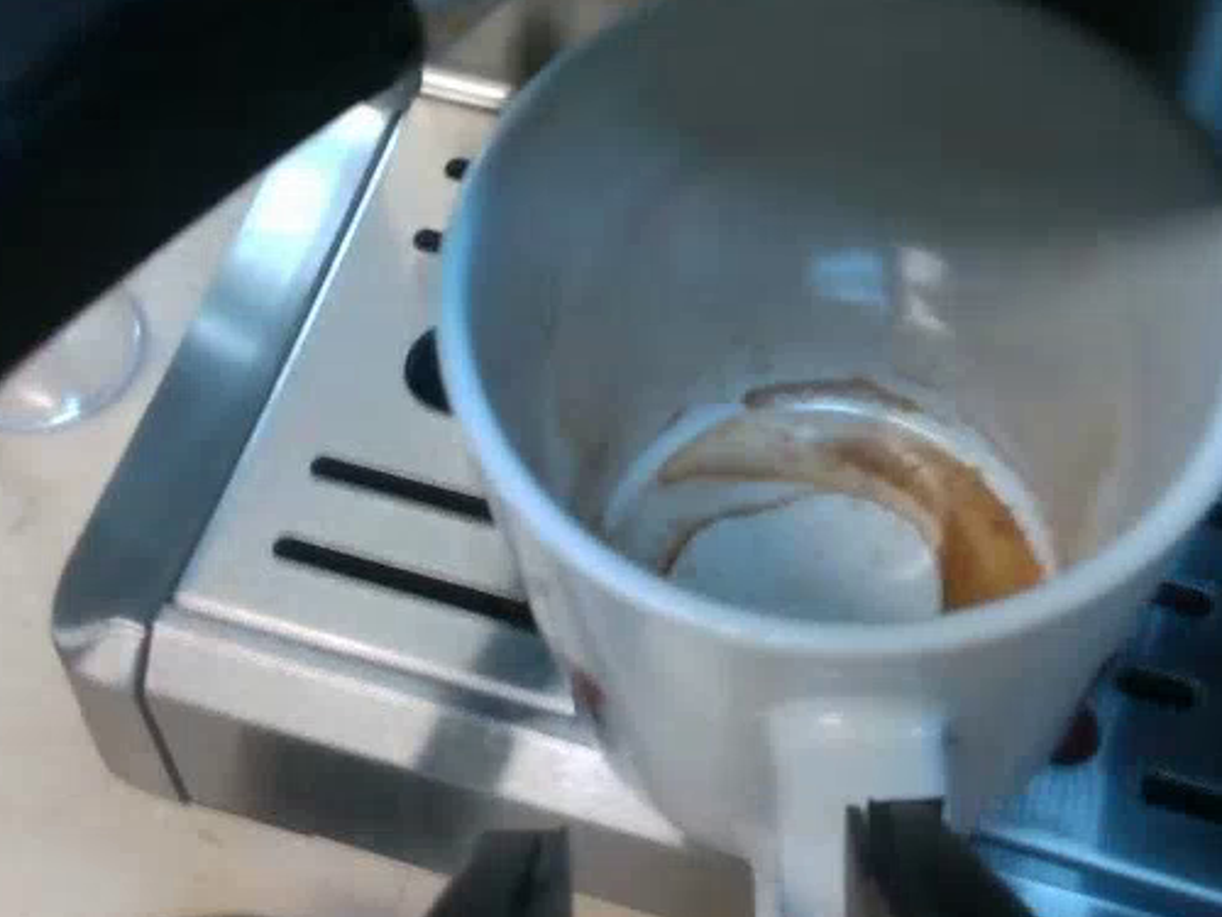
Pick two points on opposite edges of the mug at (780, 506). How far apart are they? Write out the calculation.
Physical span: about 7.6 cm
Endpoints: (444, 313), (1088, 683)
Span in pixels = sqrt((1088 - 444)^2 + (683 - 313)^2) = 743 px
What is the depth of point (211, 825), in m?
0.28
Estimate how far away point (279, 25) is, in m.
0.10
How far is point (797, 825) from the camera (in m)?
0.14
